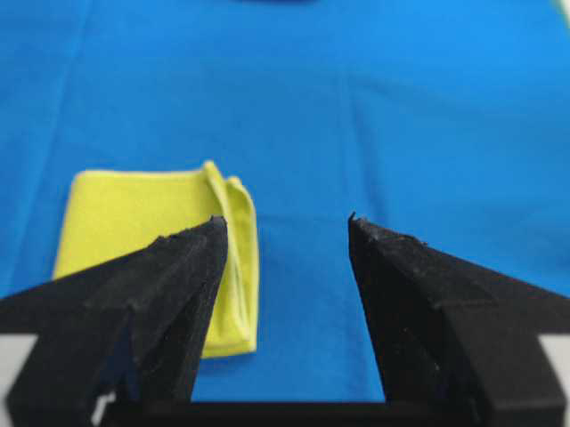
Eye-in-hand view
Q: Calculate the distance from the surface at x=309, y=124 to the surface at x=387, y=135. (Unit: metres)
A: Around 0.072 metres, point to point.
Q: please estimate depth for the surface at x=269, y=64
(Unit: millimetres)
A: Estimated at 567 millimetres.
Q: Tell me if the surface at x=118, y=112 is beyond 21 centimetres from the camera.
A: Yes.
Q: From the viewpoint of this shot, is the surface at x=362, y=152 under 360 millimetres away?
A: No.
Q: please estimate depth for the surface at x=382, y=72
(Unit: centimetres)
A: The depth is 56.4 centimetres.
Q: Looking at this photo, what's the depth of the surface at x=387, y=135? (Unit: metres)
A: 0.516 metres from the camera.
